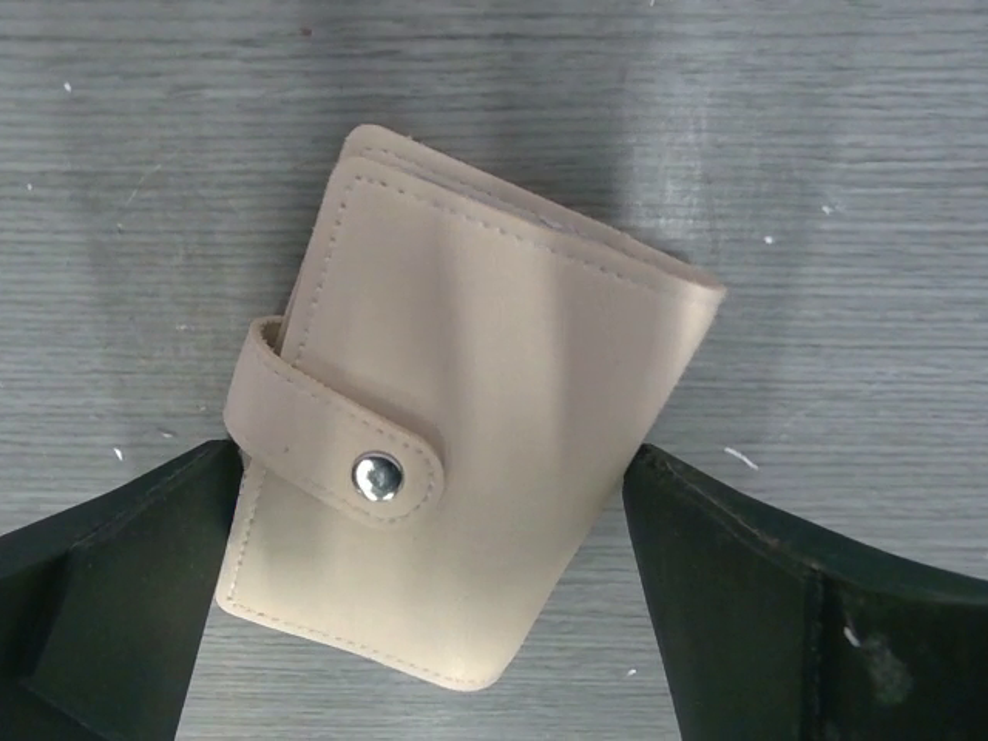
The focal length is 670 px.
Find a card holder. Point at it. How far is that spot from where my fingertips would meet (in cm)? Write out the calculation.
Where the fingertips would meet: at (425, 460), depth ≈ 14.9 cm
Card holder: at (454, 382), depth ≈ 12.2 cm
Ahead = object depth - fingertip depth = 12.2 - 14.9 = -2.7 cm
Right of the fingertips ≈ 0.6 cm
Down from the fingertips ≈ -1.7 cm
Straight-line distance = √(ahead² + right² + down²) = √((-2.7)² + 0.6² + (-1.7)²) = 3.2 cm
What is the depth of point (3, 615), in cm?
7.1
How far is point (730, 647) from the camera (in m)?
0.097
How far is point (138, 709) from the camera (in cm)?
10.2
